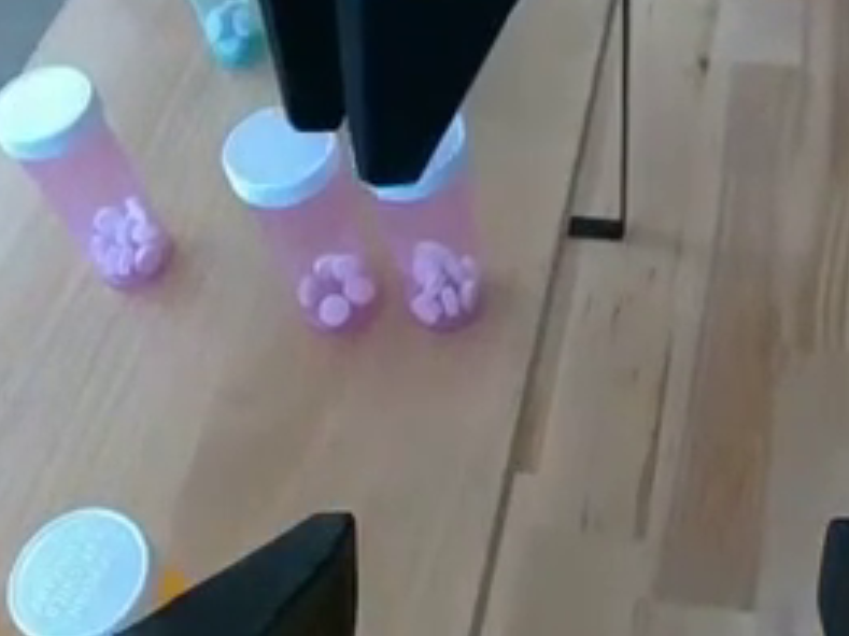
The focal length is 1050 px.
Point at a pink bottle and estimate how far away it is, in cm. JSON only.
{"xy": [50, 130], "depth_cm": 25.6}
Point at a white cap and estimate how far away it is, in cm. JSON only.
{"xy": [79, 569], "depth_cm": 18.8}
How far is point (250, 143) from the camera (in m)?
0.243
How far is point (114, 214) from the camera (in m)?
0.286
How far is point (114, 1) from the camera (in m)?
0.372
